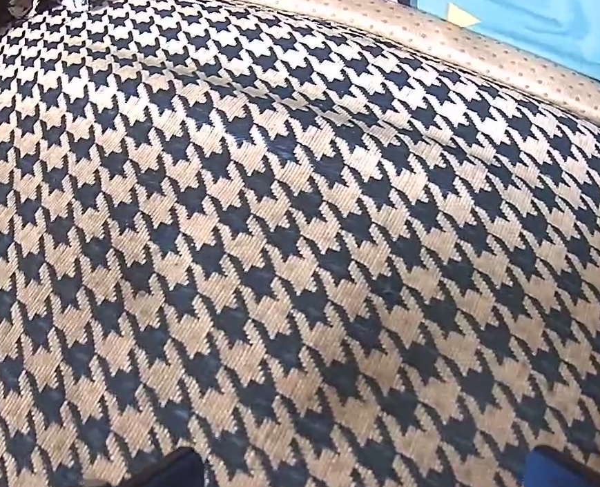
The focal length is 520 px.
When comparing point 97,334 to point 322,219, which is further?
point 322,219

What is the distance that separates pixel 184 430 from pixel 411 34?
0.262 m

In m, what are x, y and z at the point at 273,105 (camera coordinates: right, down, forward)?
(-0.015, -0.071, 0.259)

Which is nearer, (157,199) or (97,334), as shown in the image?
(97,334)

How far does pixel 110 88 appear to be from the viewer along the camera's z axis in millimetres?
273

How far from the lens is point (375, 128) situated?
0.254m

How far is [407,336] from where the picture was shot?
198 millimetres

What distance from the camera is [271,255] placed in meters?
0.219

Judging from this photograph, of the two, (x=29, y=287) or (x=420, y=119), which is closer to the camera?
(x=29, y=287)

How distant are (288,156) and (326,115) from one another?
3.3cm

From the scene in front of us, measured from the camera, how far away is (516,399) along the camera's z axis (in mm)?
182

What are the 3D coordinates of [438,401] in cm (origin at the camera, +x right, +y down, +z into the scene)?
(5.2, 5.9, 18.3)

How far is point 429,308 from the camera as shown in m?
0.205

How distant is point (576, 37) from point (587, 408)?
23.9 centimetres

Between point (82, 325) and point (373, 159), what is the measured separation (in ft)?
0.494

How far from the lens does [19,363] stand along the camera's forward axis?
0.187 m

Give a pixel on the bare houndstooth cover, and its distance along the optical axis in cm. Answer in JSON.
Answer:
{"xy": [256, 243], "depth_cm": 22.3}

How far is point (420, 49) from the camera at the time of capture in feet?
1.005
